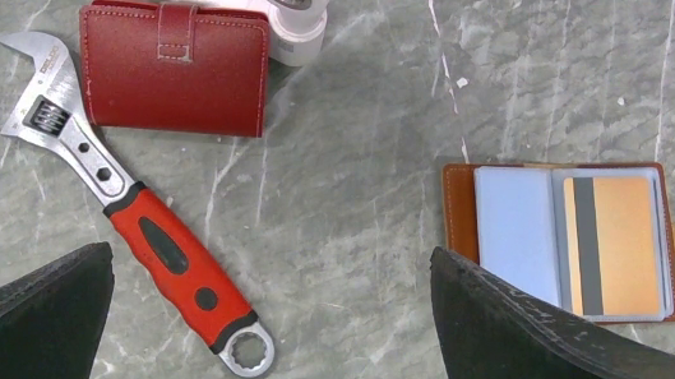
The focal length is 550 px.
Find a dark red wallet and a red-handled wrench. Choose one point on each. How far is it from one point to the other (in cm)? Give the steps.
Dark red wallet: at (175, 55), depth: about 30.5 cm
Red-handled wrench: at (47, 121), depth: about 33.2 cm
Difference across the image: about 8.9 cm
Depth difference = 33.2 - 30.5 = 2.7 cm
Straight-line distance = sqrt(difference across the image^2 + depth difference^2) = sqrt(8.9^2 + 2.7^2) = 9.3 cm
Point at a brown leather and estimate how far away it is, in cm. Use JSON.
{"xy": [457, 176], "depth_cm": 33.1}
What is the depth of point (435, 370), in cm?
34.0
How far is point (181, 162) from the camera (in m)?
0.35
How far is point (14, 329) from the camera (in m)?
0.10
